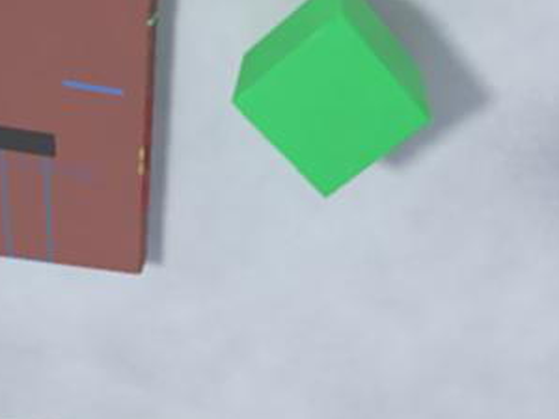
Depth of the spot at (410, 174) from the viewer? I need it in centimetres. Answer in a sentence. It's about 32.2 cm away.
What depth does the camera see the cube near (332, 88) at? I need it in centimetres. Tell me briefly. Around 25.4 cm.
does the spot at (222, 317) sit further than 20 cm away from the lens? yes
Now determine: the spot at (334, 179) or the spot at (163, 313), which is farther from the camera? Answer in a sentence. That would be the spot at (163, 313).
